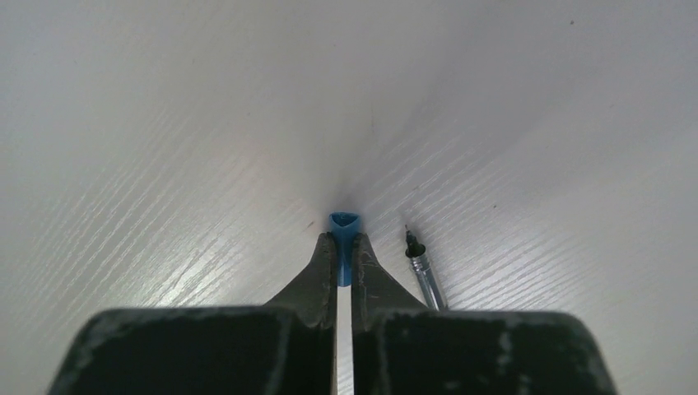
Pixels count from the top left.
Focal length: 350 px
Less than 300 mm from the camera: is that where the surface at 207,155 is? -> Yes
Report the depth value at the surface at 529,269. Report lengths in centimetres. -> 15.2 cm
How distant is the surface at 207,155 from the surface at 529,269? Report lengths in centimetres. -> 14.3 cm
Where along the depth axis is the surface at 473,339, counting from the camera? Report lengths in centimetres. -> 3.2 cm
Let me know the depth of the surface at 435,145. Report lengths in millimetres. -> 132 mm
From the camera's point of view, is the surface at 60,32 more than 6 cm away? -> Yes
